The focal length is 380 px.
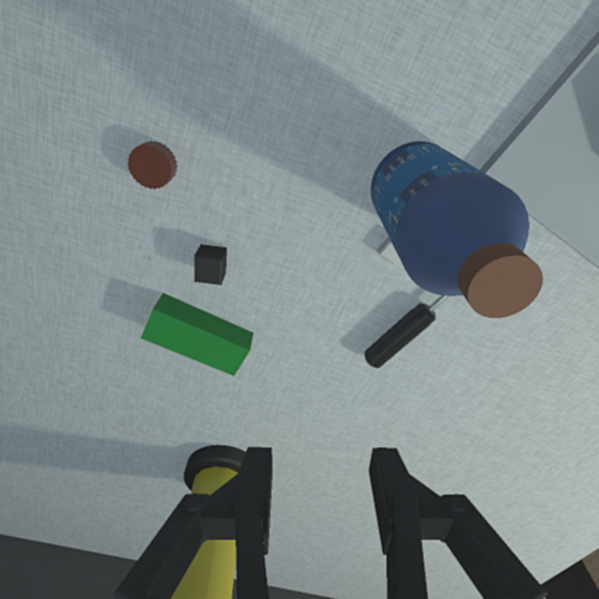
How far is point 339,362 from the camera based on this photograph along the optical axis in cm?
38.5

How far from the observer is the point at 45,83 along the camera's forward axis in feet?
0.851

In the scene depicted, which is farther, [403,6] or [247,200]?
[247,200]

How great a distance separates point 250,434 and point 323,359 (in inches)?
5.50

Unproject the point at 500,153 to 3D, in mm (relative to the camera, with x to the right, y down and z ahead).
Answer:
(143, -104, 272)

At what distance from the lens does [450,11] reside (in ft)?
0.775

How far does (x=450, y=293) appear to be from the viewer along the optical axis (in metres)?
0.198

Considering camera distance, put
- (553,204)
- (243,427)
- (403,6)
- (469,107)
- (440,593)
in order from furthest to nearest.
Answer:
1. (440,593)
2. (243,427)
3. (553,204)
4. (469,107)
5. (403,6)

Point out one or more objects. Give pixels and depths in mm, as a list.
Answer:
- block (388,251): 309 mm
- cap (152,165): 272 mm
- screwdriver (402,333): 340 mm
- bottle (456,229): 175 mm

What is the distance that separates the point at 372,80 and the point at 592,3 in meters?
0.136

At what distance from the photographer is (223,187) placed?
295mm

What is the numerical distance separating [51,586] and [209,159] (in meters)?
0.637

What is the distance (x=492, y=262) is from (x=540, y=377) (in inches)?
12.19

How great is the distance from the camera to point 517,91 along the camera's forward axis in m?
0.259

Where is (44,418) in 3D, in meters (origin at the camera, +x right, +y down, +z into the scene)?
(-0.290, 0.135, 0.434)

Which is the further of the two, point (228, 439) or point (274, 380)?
point (228, 439)

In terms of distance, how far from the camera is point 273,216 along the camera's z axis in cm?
30.6

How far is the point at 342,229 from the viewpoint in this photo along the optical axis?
31.2cm
